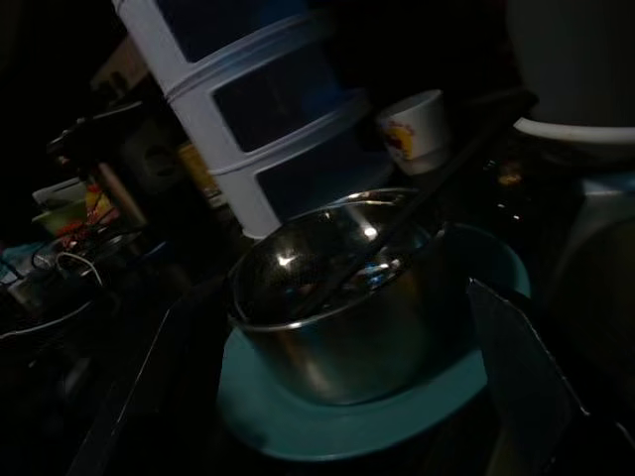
Is point [549, 27] at a shallower depth than point [418, 341]? (yes/no)
no
Is point [452, 437] at a shallower depth than point [113, 296]? (yes/no)
yes
Is point [77, 273] at a shallower depth than point [190, 62]? (yes/no)
no
Find the distance between point [379, 349] and the camera. Answer in centimetres. No need to be exact.
Around 20 cm.
I want to know how far point [452, 437] is from point [418, 341]. Answer in centimetres. No need to be exact.
About 5 cm, straight-line.
